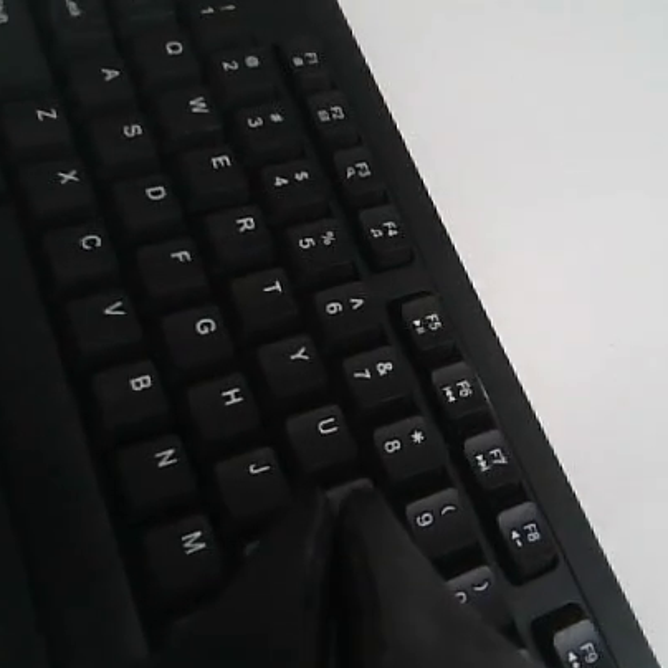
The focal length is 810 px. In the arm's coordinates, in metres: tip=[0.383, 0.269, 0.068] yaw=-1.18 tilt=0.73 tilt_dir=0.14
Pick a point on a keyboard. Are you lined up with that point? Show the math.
Keyboard: pixel (166, 298)
Going straight down, the gripper lands at: (246, 614)
Error right in the image: about -0.026 m
Error up in the image: about 0.071 m
Image right, in the arm's axes = (cos(yaw), sin(yaw)) = (cos(-1.18), sin(-1.18)) = (0.381, -0.925)
Image up, in the arm's axes = (-sin(yaw), cos(yaw)) = (0.925, 0.381)
Move = error right * image right + error up * image up = -0.026 * (0.381, -0.925) + 0.071 * (0.925, 0.381) = (0.056, 0.051) m
Target = tip + move = (0.383, 0.269) + (0.056, 0.051) = (0.439, 0.320) m
Length of the move = sqrt(0.056^2 + 0.051^2) = 0.076 m
Lined up (within 0.02 m)? 0.076 >= 0.02, so no
